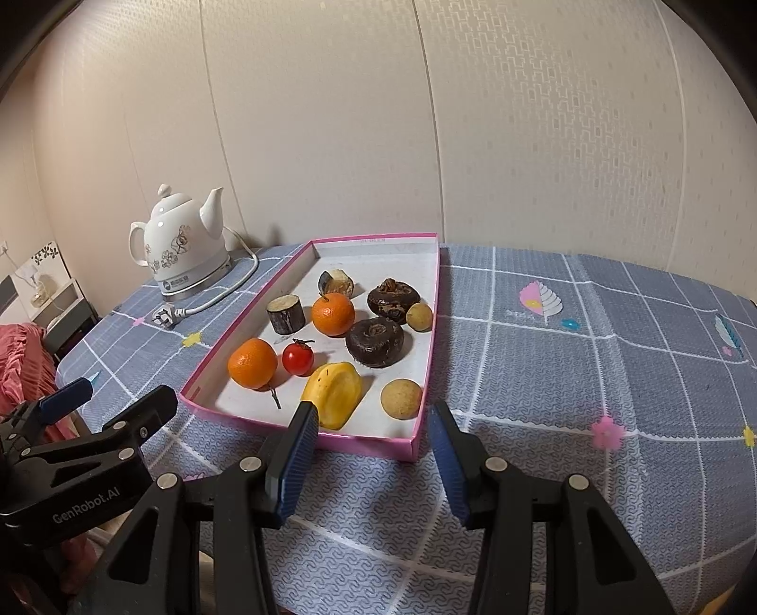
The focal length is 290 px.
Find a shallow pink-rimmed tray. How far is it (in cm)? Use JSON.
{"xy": [408, 257], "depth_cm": 38.3}
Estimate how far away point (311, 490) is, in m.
0.156
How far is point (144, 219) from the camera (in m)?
0.632
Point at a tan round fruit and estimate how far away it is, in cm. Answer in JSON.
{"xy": [400, 396], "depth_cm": 17.9}
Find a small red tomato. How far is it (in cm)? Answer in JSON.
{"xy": [298, 355], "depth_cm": 22.5}
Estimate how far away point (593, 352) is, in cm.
20.1
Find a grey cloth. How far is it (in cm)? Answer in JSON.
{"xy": [372, 539], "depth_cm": 12.8}
